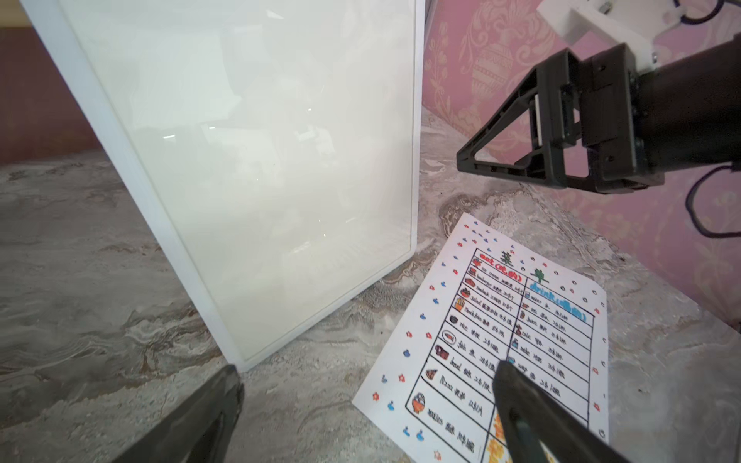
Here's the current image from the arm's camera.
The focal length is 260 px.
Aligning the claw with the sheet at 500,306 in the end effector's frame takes 16.1cm right and 13.4cm down.
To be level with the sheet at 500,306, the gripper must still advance 17.8cm.
